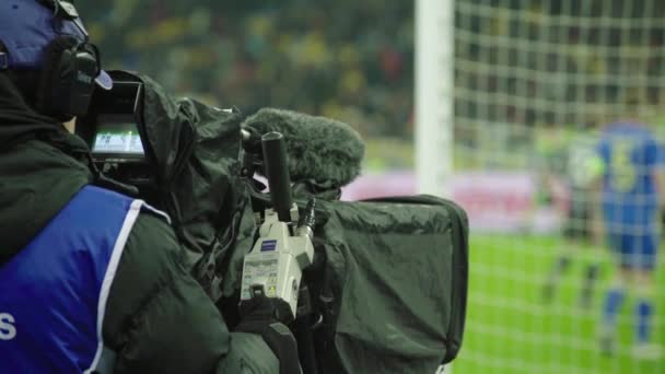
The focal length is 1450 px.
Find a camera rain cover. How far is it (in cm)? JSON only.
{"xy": [194, 172], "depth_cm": 200.3}
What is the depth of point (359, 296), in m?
2.17
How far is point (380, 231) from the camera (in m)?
2.23
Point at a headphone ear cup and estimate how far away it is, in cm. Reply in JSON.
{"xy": [57, 78], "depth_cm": 183.5}
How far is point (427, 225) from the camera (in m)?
2.31
